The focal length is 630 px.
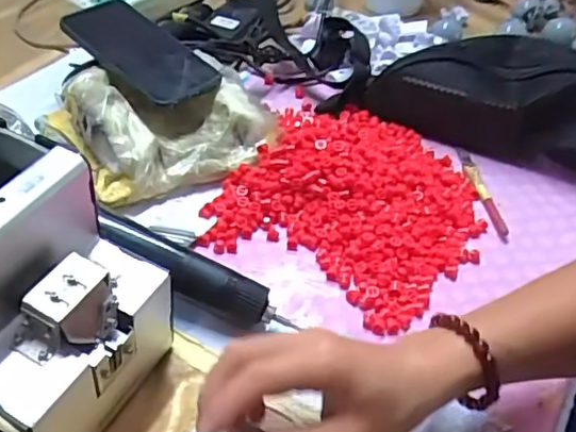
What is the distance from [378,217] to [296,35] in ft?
1.225

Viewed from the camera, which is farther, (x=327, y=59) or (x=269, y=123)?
(x=327, y=59)

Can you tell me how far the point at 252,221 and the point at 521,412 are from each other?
23.6 centimetres

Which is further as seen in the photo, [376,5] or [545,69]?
[376,5]

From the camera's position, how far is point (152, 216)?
0.515 metres

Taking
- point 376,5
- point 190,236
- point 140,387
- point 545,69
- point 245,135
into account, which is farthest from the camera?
point 376,5

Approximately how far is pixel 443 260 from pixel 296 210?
12.2 centimetres

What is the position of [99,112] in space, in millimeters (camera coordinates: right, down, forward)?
(-165, -91, 535)

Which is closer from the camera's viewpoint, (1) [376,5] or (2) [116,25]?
(2) [116,25]

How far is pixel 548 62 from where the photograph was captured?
64.6 cm

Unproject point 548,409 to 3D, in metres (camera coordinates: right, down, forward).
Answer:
(0.165, 0.124, 0.427)

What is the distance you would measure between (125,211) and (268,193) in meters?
0.123

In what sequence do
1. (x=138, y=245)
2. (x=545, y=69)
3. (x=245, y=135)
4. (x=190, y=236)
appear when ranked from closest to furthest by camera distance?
(x=138, y=245) < (x=190, y=236) < (x=245, y=135) < (x=545, y=69)

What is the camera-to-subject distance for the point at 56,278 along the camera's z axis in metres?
0.335

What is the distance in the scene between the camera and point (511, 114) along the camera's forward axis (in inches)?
23.72

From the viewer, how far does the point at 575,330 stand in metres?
0.365

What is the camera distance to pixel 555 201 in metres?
0.593

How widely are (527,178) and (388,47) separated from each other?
23.3cm

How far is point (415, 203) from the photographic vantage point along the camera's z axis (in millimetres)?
539

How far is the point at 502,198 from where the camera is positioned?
0.588 meters

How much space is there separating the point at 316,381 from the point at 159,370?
0.147 meters

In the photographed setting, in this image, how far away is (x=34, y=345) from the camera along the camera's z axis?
0.327 m

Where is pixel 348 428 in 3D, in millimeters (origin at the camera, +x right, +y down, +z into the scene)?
(28, 103, 308)
